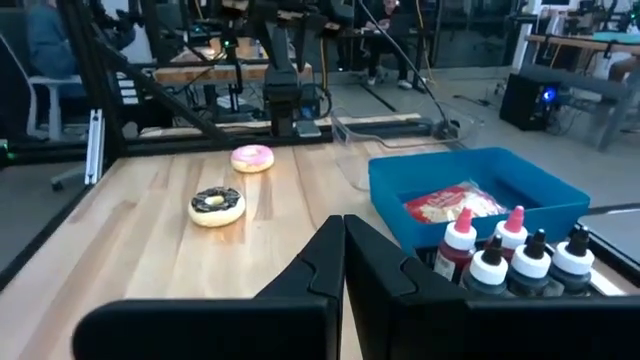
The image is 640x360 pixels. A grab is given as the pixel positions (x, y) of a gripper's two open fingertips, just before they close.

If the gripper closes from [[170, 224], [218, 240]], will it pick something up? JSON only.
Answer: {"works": false, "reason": "misses"}

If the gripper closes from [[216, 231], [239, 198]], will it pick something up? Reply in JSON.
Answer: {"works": true}

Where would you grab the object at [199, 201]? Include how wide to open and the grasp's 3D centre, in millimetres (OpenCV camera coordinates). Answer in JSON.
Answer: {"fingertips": [[187, 218], [247, 206]], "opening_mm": 90, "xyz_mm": [-154, 53, 498]}

